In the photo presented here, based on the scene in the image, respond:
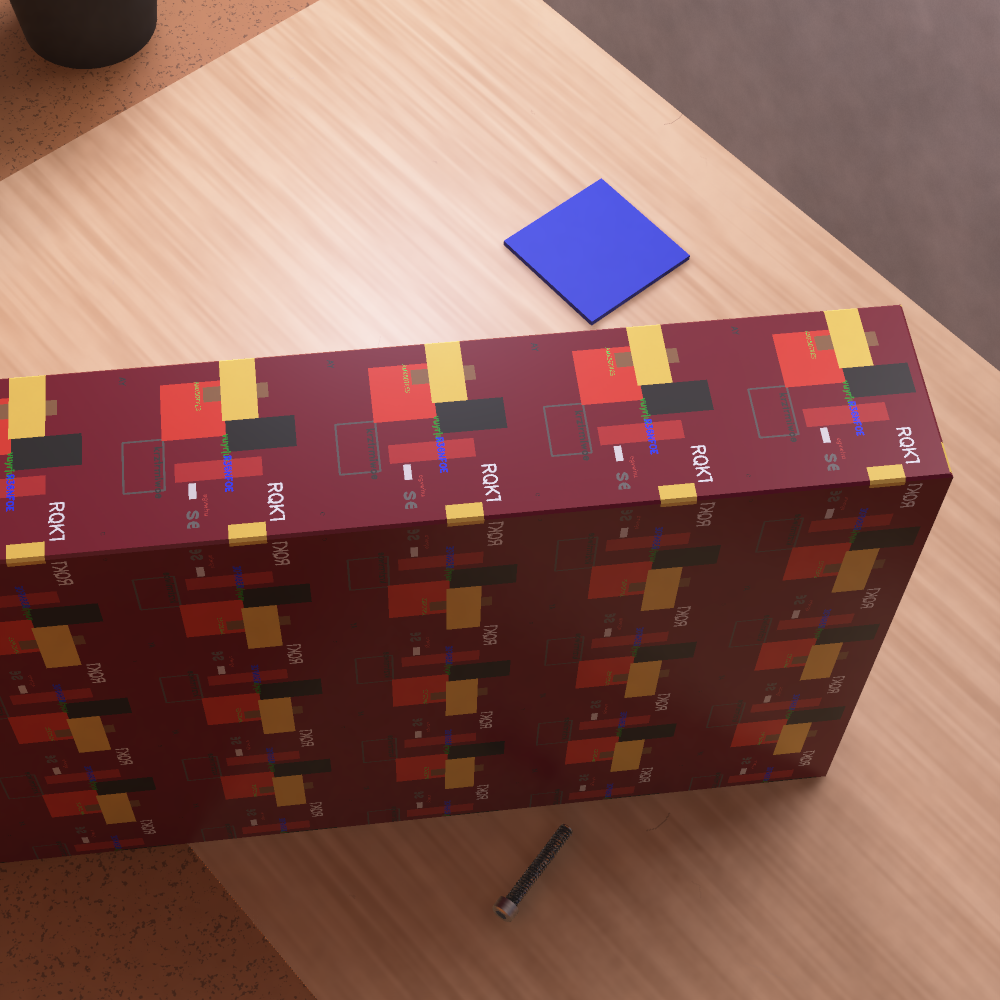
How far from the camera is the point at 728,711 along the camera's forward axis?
579mm

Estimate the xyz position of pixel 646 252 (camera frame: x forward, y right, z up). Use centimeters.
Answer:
(75.1, 5.9, 9.9)

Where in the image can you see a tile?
(596, 251)

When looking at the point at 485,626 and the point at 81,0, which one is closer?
the point at 485,626

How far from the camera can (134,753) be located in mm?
552

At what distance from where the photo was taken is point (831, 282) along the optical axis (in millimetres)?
749

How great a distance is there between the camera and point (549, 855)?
0.610 m

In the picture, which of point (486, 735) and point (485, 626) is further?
point (486, 735)

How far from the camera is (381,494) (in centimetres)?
46.8

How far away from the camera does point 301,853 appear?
61.4 centimetres

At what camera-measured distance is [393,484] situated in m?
0.469

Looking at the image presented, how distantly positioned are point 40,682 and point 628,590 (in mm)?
161

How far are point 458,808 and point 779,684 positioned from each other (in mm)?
119

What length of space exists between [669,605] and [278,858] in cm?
17.7

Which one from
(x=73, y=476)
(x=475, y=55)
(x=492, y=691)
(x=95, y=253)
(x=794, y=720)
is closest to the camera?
(x=73, y=476)

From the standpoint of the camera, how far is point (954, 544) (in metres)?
0.685

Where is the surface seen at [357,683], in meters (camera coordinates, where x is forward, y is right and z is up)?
(0.532, -0.041, -0.052)

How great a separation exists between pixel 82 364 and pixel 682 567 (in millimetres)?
310
